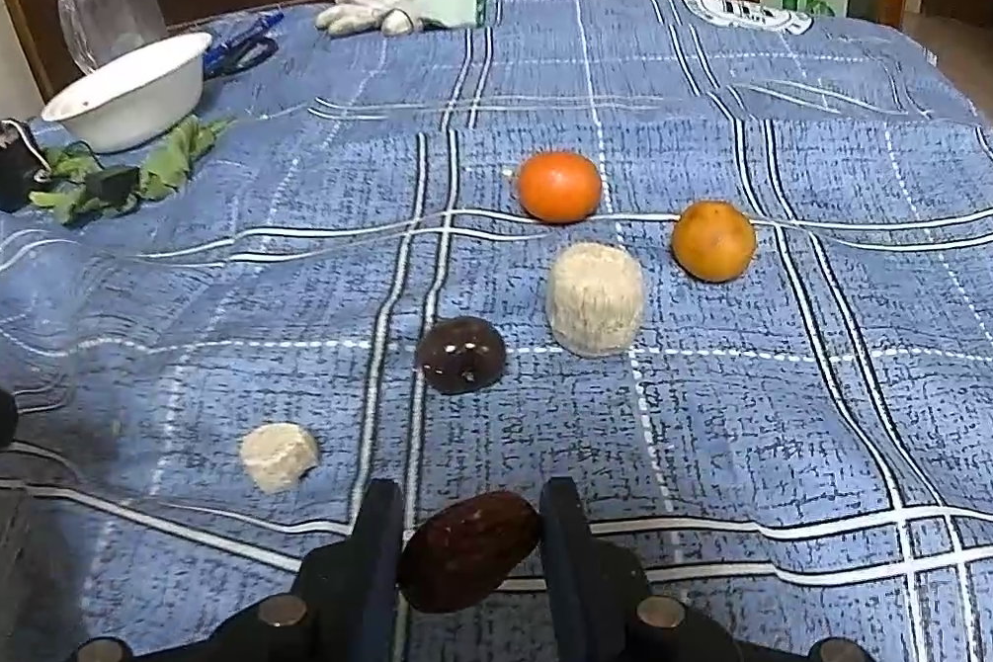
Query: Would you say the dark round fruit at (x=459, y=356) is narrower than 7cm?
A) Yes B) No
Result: A
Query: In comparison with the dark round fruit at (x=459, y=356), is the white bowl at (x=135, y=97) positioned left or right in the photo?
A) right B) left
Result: B
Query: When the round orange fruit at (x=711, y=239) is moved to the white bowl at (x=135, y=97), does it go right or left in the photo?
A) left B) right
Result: A
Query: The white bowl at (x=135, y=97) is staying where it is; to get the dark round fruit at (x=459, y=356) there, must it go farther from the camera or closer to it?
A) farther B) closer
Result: A
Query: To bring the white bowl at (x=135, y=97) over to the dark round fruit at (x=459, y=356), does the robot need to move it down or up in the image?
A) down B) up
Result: A
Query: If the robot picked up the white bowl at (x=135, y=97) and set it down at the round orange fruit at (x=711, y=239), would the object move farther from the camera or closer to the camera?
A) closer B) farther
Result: A
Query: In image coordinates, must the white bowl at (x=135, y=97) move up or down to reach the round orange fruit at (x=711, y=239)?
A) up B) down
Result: B
